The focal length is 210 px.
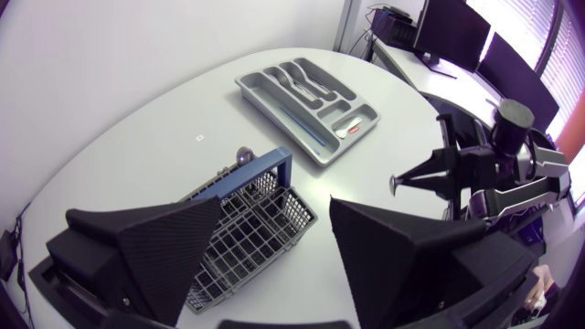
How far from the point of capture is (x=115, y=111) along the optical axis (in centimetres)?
48.6

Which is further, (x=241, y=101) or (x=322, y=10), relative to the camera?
(x=322, y=10)

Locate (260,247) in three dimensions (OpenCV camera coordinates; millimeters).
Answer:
(-29, 125, 243)

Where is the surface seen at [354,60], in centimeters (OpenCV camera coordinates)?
(32.2, -40.5, 85.1)

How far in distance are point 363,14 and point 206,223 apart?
157.4 centimetres

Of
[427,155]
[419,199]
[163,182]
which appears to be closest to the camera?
[163,182]

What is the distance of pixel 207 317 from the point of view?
0.830ft

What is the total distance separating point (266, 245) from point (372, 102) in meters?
0.600

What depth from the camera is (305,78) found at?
2.131ft

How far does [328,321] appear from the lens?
0.269 meters

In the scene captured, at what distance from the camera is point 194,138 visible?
491 mm

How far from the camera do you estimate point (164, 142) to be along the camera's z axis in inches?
18.67

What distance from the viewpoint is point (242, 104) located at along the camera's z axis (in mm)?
583

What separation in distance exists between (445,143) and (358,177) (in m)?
0.255

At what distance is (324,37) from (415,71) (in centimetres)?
58.5

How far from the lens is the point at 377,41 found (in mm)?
1123

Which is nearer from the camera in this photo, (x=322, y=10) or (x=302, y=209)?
(x=302, y=209)

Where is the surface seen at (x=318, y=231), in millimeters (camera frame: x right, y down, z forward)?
(68, 162, 380)

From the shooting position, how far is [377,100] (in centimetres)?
67.6

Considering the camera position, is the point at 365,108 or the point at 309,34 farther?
the point at 309,34

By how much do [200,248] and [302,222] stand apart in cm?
21.5

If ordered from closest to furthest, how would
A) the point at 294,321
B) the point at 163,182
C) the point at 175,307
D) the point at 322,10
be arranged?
the point at 175,307
the point at 294,321
the point at 163,182
the point at 322,10

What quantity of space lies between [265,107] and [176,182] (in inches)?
10.94
